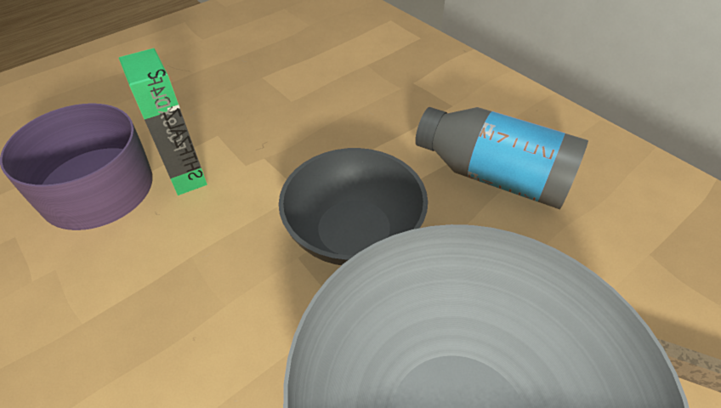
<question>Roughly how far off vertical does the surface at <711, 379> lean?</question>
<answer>0°</answer>
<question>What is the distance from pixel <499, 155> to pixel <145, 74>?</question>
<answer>0.224 m</answer>
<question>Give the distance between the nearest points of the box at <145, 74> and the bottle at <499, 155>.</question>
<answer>0.154 m</answer>
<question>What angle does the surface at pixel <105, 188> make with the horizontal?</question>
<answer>89°</answer>
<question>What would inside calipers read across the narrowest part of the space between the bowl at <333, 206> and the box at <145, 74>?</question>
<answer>0.070 m</answer>
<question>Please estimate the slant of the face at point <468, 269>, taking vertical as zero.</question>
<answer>34°</answer>
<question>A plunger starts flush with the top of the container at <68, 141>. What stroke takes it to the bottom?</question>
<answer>0.041 m</answer>
